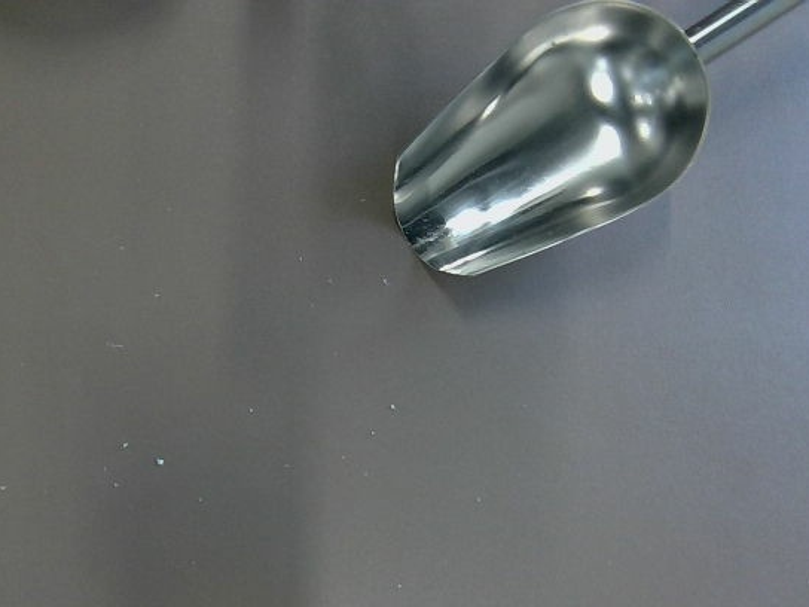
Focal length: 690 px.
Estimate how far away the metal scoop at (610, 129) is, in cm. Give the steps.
Physical span ≈ 9.6 cm
Endpoints: (529, 31), (661, 191)
Span in pixels = √((661 − 529)² + (191 − 31)²) = 207 px
Distance from the camera = focal length × physical span / span in pixels = 690 × 9.6 / 207 = 32.0 cm
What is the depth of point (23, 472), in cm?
34.5
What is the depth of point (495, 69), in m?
0.32
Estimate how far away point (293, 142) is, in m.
0.36
